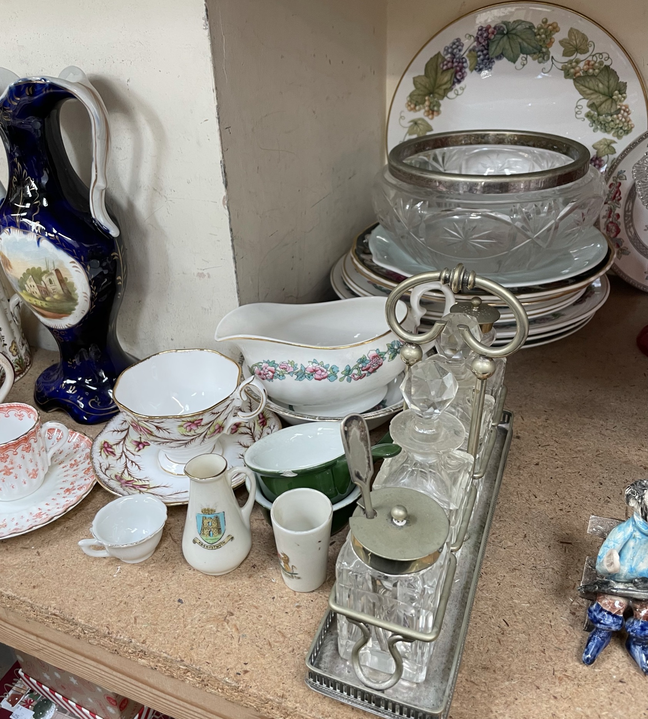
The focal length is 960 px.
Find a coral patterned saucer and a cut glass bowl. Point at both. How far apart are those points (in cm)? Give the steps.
Coral patterned saucer: pixel (144, 466), depth ~ 71.8 cm
Cut glass bowl: pixel (487, 200), depth ~ 72.4 cm
Gap in the image plane ~ 32.5 cm
Depth gap = 72.4 - 71.8 = 0.6 cm
Straight-line distance = sqrt(gap in the image plane**2 + depth gap**2) = sqrt(32.5**2 + 0.6**2) = 32.5 cm
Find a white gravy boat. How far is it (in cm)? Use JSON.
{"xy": [319, 351], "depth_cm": 69.3}
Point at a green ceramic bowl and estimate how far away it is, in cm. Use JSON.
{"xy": [305, 461], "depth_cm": 68.8}
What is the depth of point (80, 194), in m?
0.724
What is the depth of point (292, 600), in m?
0.619
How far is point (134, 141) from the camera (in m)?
0.711
